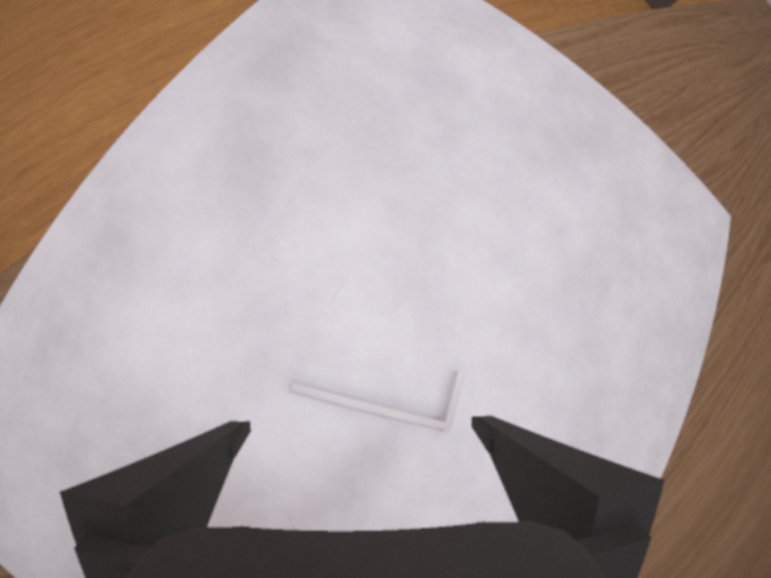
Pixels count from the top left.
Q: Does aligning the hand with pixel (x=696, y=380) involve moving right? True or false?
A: true
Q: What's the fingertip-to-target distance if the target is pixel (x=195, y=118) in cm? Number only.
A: 19.6
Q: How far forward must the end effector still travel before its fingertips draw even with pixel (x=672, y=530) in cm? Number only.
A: 8.3
